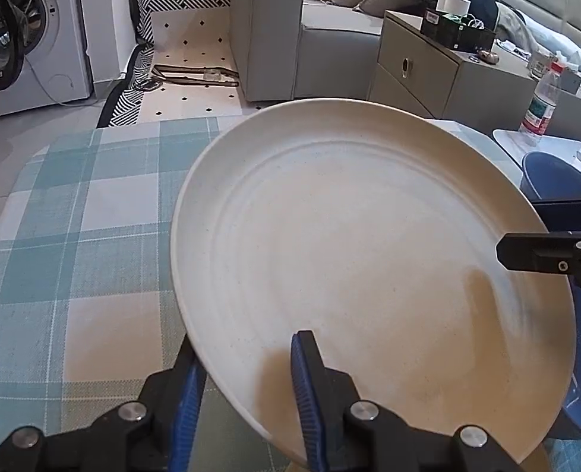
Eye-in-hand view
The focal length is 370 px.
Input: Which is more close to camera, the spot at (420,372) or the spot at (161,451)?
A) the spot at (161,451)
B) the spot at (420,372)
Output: A) the spot at (161,451)
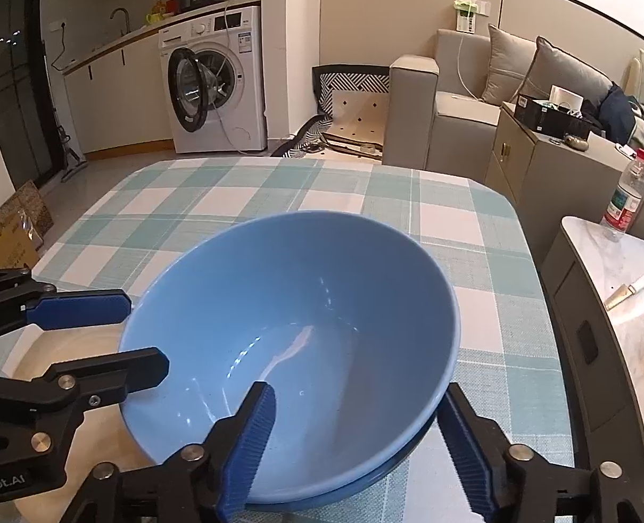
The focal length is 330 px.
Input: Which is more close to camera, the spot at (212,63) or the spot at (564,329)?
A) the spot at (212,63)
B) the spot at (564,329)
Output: B) the spot at (564,329)
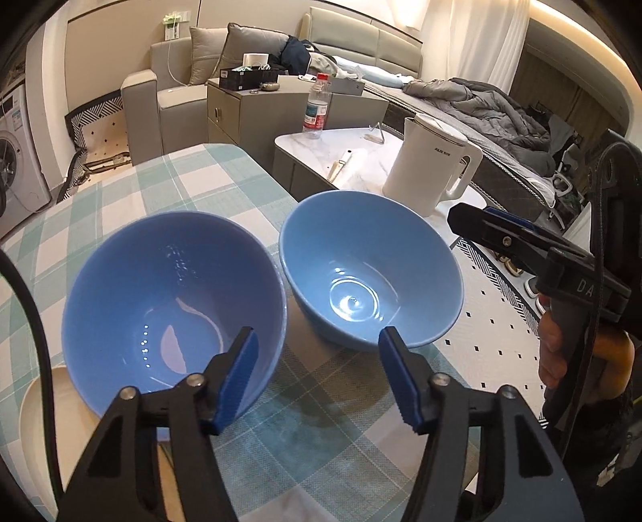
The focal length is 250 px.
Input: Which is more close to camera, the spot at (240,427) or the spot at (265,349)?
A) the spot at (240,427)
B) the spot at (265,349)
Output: B) the spot at (265,349)
